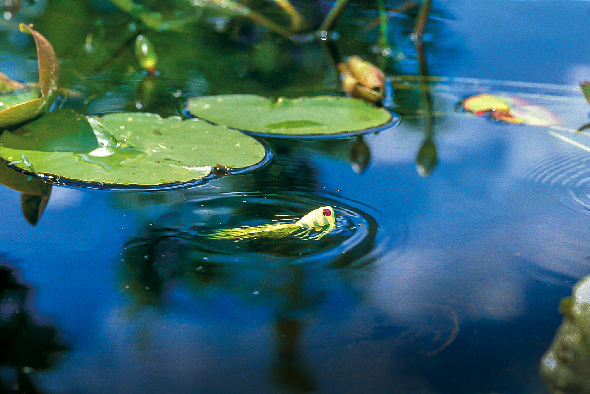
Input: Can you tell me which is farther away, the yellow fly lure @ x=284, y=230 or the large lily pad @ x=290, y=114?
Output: the large lily pad
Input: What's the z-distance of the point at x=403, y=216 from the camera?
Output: 0.421 metres
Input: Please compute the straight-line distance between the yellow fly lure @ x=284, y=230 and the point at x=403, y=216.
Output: 0.069 metres
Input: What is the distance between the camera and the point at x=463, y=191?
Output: 0.449 metres
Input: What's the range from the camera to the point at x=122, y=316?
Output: 0.351 metres
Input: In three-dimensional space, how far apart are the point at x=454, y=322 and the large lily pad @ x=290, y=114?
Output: 0.217 metres
